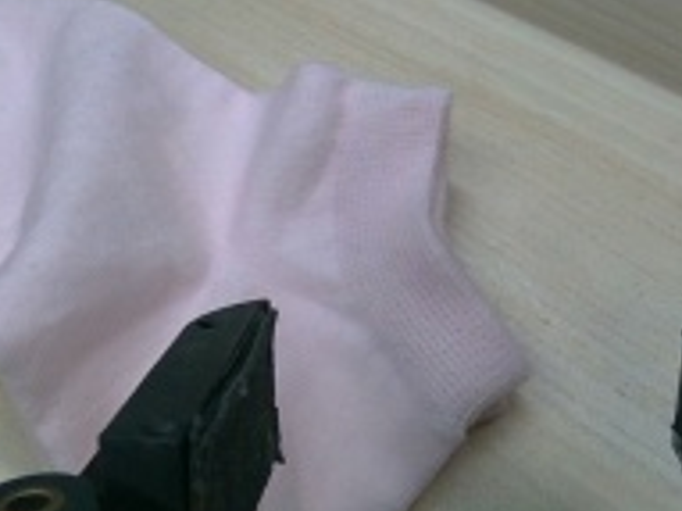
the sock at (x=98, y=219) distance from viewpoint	146 mm
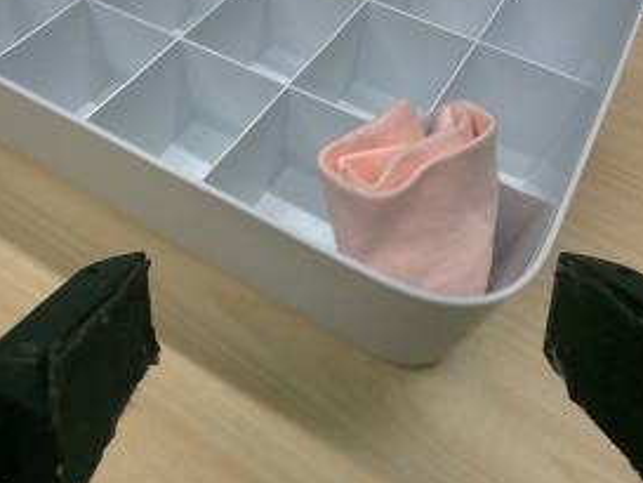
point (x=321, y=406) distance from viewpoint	213 mm
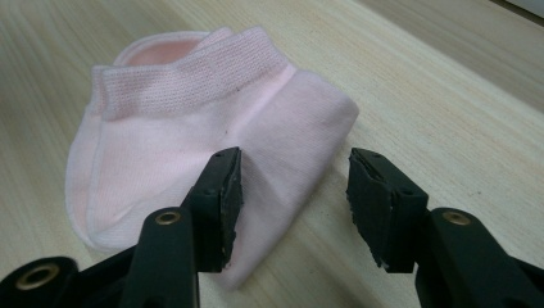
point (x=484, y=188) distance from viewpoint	107 mm
